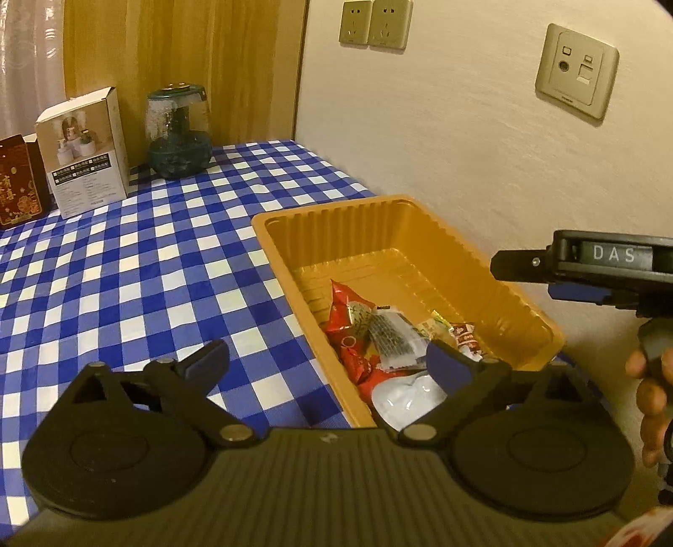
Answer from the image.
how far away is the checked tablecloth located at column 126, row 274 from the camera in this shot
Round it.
Depth: 32 cm.
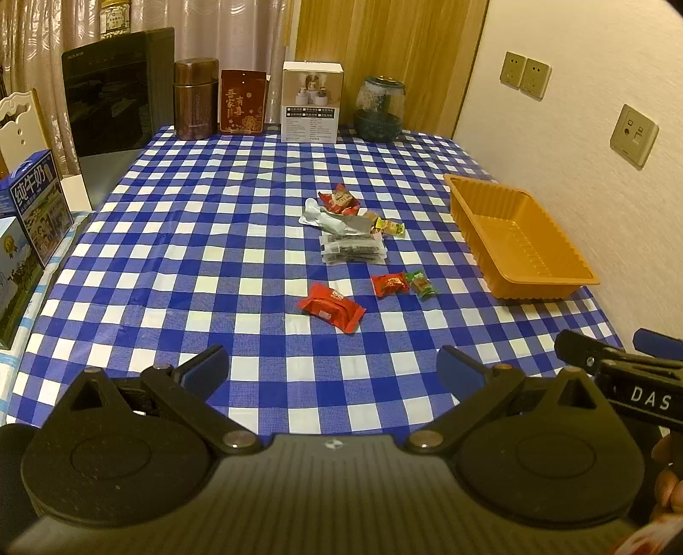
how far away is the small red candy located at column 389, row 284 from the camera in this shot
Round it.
Depth: 38 cm.
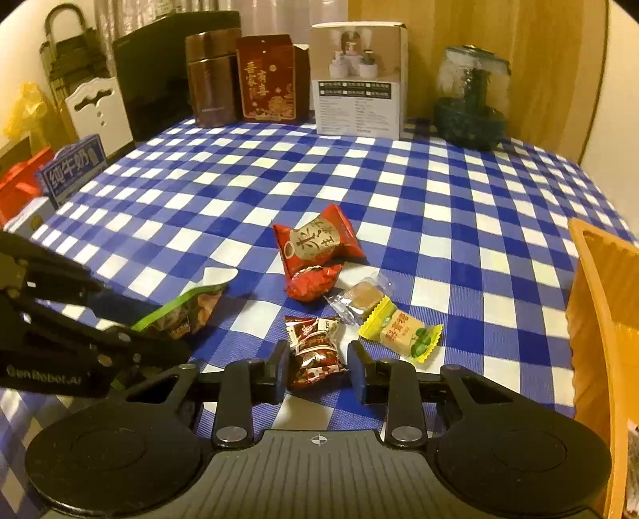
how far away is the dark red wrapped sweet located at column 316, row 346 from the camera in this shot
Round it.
Depth: 14 cm.
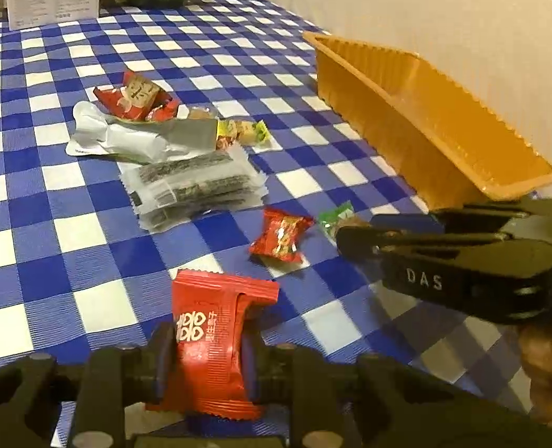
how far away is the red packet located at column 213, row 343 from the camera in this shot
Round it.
Depth: 14 cm.
